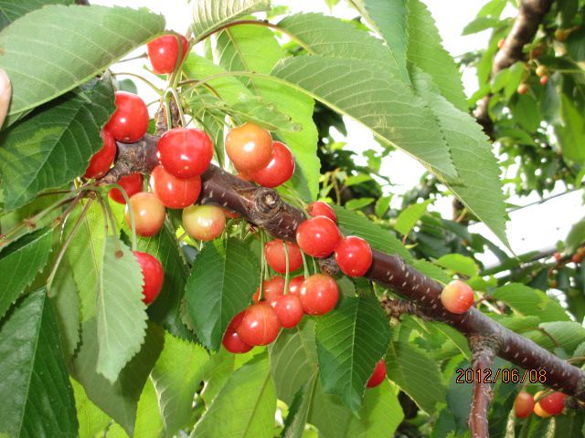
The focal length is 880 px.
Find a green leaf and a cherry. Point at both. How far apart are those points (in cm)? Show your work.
Green leaf: pixel (468, 161), depth ~ 39.9 cm
Cherry: pixel (185, 151), depth ~ 35.0 cm
Difference across the image ~ 12.3 cm
Depth difference = 39.9 - 35.0 = 4.9 cm
Distance = sqrt(difference across the image**2 + depth difference**2) = sqrt(12.3**2 + 4.9**2) = 13.2 cm
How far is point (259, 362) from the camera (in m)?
0.490
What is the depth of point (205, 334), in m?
0.377
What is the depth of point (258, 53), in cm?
46.0
